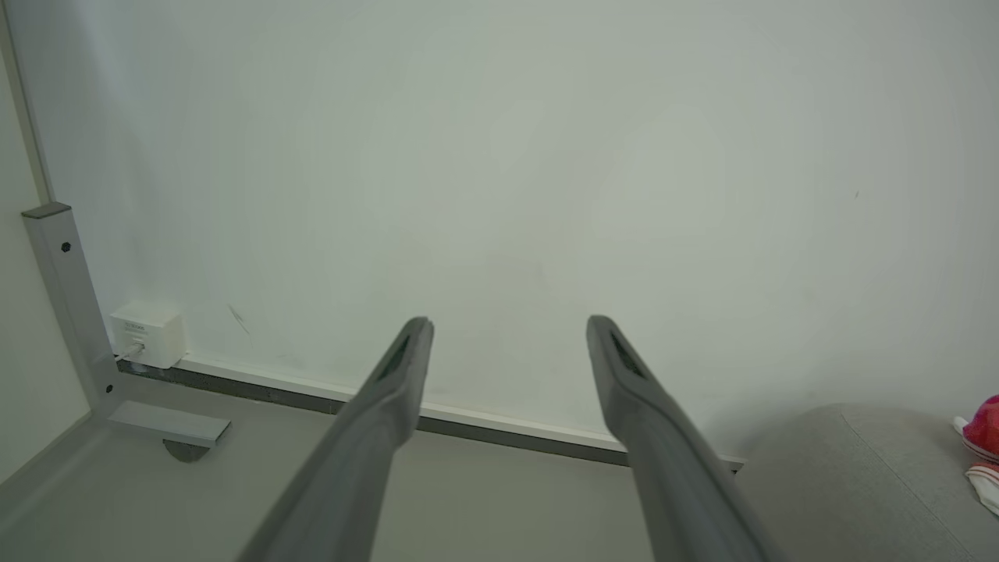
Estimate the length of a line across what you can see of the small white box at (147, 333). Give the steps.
Real size ≈ 10.5 cm
Opposite edges: (143, 364), (152, 303)
Size in pixels = √((152 - 143)² + (364 - 303)²) = 62 px
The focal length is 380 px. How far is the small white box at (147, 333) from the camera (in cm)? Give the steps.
Depth = focal length · real size / size in pixels = 380 · 10.5 / 62 = 64.4 cm
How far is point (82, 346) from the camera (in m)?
0.47
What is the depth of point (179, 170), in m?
0.52
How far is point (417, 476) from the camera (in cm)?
65.1
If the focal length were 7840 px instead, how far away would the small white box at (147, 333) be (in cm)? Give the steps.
Depth = focal length · real size / size in pixels = 7840 · 10.5 / 62 = 1327.7 cm
